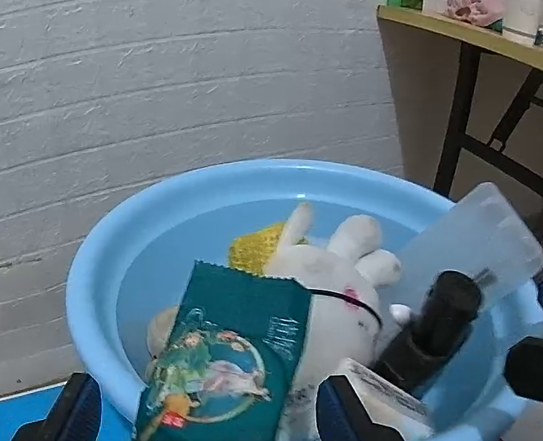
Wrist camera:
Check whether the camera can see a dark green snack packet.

yes

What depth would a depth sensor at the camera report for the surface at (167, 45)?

23.8 in

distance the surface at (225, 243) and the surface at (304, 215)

4.4 in

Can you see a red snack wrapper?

no

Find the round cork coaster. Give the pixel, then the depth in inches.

not visible

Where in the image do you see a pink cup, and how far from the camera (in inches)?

pink cup not found

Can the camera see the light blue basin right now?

yes

